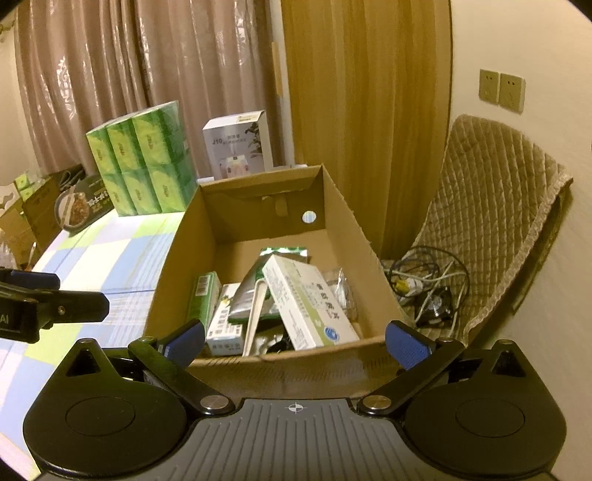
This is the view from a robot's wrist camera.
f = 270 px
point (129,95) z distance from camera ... 45.7 inches.
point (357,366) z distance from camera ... 7.9 inches.
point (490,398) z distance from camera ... 1.9 inches.
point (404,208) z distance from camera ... 35.8 inches.
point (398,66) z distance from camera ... 23.6 inches.
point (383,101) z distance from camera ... 26.3 inches.
